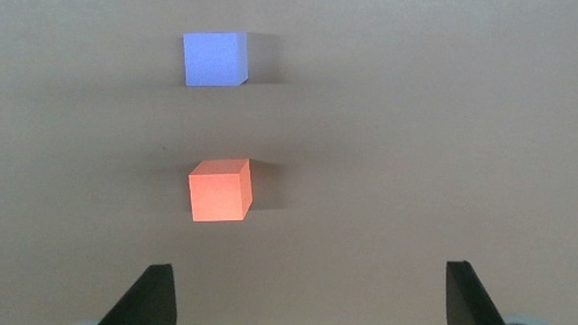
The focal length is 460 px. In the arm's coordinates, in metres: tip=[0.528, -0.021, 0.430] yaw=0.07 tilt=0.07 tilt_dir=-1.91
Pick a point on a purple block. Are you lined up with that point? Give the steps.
Purple block: pixel (216, 60)
Where the gripper would land: (338, 90)
Error right in the image ≈ -0.136 m
Error up in the image ≈ 0.045 m
Image right, in the arm's axes = (cos(yaw), sin(yaw)) = (cos(0.07), sin(0.07)) = (0.998, 0.070)
Image up, in the arm's axes = (-sin(yaw), cos(yaw)) = (-0.070, 0.998)
Move = error right · image right + error up · image up = -0.136 · (0.998, 0.070) + 0.045 · (-0.070, 0.998) = (-0.139, 0.035) m
Target = tip + move = (0.528, -0.021) + (-0.139, 0.035) = (0.389, 0.014) m
Distance to move = √((-0.139)² + 0.035²) = 0.143 m
Lined up (within 0.02 m)? 0.143 ≥ 0.02, so no
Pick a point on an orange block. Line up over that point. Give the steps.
Orange block: pixel (221, 191)
Where the gripper would land: (338, 90)
Error right in the image ≈ -0.140 m
Error up in the image ≈ -0.112 m
Image right, in the arm's axes = (cos(yaw), sin(yaw)) = (cos(0.07), sin(0.07)) = (0.998, 0.070)
Image up, in the arm's axes = (-sin(yaw), cos(yaw)) = (-0.070, 0.998)
Move = error right · image right + error up · image up = -0.140 · (0.998, 0.070) + (-0.112) · (-0.070, 0.998) = (-0.132, -0.122) m
Target = tip + move = (0.528, -0.021) + (-0.132, -0.122) = (0.396, -0.143) m
Distance to move = √((-0.132)² + (-0.122)²) = 0.180 m
Already lined up (within 0.02 m)? 0.180 ≥ 0.02, so no
